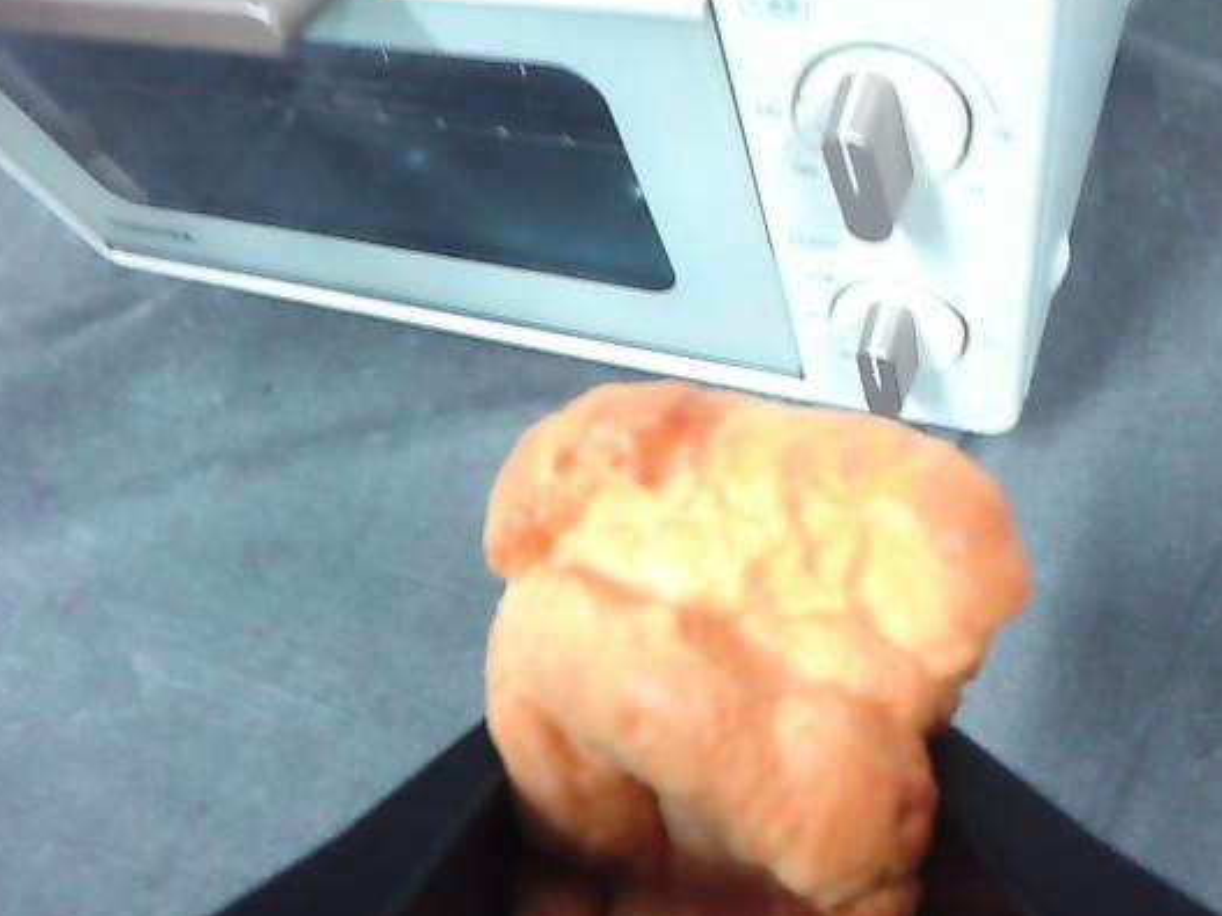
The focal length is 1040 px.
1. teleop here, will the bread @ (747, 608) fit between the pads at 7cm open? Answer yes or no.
yes
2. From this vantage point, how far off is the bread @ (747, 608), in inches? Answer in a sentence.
The bread @ (747, 608) has a depth from the camera of 3.5in.
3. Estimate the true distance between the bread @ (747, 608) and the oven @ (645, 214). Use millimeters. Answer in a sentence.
The bread @ (747, 608) and the oven @ (645, 214) sit about 209mm from each other.
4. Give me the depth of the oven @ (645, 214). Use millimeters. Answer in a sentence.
Along the camera's viewing axis, the oven @ (645, 214) is 282mm out.
